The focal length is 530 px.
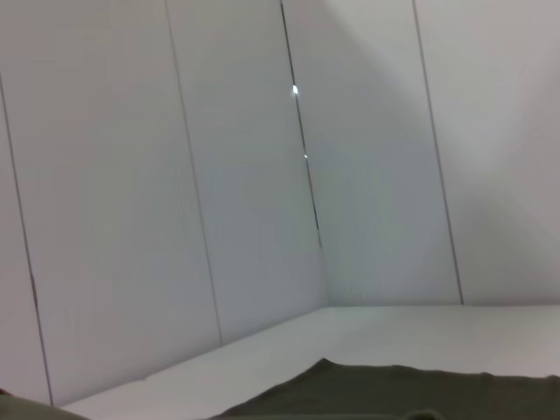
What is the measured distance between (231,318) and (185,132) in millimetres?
431

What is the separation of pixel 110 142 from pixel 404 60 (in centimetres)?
66.8

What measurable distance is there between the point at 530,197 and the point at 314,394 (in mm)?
616

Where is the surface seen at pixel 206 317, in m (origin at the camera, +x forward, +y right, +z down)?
(1.164, -0.171, 0.230)

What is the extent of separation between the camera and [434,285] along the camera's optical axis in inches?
48.37

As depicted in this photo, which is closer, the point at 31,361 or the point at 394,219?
the point at 31,361

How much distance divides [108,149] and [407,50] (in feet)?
2.249

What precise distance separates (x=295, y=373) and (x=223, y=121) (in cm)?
63.3

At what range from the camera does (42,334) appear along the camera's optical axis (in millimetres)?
918

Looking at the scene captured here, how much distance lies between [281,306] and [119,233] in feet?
1.548

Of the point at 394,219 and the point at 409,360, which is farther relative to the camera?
the point at 394,219

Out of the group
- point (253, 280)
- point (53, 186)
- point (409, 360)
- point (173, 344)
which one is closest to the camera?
point (409, 360)

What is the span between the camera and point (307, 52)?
139.4cm

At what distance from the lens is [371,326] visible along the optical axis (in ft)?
3.714

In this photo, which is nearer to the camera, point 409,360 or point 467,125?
point 409,360

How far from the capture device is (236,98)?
1.290m

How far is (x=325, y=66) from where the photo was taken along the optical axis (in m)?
1.360

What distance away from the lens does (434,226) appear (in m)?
1.210

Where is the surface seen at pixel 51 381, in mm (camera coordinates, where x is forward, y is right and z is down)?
(919, -401, 291)

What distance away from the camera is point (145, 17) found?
3.706 ft

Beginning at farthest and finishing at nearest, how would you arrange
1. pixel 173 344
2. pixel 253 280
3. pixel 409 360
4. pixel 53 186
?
pixel 253 280 > pixel 173 344 > pixel 53 186 > pixel 409 360

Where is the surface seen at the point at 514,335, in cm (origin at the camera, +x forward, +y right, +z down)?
(89.0, 38.2, 20.5)

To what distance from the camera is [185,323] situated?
3.685 feet
